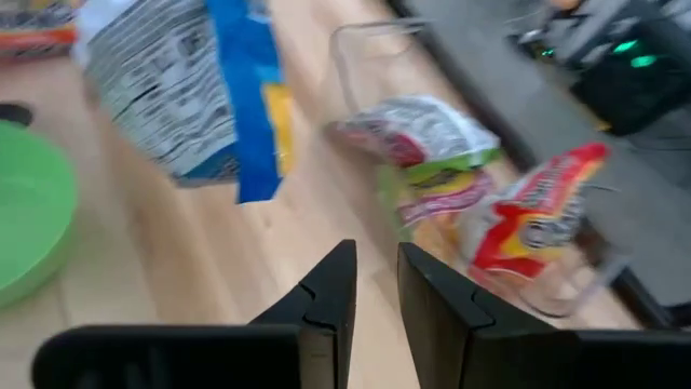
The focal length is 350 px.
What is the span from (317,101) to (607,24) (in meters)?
2.96

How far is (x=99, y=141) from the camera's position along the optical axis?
0.901ft

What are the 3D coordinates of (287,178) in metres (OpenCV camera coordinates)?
(-0.051, -0.016, 0.314)

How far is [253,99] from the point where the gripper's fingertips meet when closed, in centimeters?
6.3

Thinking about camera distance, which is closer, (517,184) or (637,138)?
(517,184)

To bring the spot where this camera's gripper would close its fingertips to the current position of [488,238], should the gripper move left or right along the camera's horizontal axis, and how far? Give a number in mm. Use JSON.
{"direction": "right", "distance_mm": 88}

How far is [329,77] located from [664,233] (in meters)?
2.43

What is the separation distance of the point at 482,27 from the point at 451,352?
299.7cm

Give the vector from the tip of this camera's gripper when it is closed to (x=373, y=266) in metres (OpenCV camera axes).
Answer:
(0.013, 0.040, 0.189)

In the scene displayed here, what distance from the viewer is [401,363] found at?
10.40 inches

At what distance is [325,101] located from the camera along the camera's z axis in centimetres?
37.9

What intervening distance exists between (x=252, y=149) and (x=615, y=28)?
10.299 feet

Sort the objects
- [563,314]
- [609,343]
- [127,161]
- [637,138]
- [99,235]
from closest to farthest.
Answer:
[609,343] < [99,235] < [127,161] < [563,314] < [637,138]

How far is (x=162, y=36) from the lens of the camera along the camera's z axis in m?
0.11

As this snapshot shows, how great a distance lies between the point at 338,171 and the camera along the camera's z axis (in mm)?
336

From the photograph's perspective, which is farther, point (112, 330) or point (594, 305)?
point (594, 305)

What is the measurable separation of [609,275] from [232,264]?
38.9cm

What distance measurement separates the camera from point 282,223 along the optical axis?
0.29 metres

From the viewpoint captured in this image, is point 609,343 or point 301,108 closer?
point 609,343

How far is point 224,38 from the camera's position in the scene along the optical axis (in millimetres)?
108

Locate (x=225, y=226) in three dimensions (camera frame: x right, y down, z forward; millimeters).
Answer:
(-94, 23, 273)

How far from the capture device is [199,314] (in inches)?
9.31

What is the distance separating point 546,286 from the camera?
34.9 centimetres

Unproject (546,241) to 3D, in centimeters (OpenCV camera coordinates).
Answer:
(13.3, 2.9, 23.1)

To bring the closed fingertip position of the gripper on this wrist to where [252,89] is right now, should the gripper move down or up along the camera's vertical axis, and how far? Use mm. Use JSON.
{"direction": "up", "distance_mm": 53}

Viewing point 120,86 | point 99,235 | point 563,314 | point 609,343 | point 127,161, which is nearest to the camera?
point 609,343

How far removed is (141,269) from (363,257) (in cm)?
16.6
